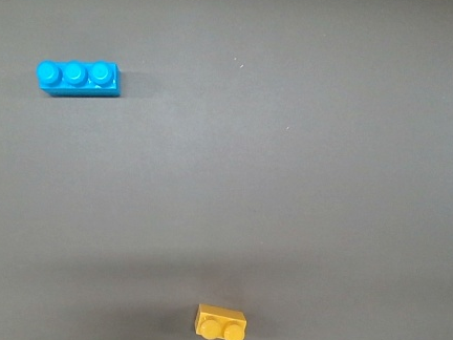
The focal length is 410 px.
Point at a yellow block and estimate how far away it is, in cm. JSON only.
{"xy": [215, 321], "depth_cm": 52.4}
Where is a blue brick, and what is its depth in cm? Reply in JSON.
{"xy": [76, 78], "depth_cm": 47.9}
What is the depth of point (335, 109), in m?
0.538
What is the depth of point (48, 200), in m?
0.545
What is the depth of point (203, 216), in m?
0.551
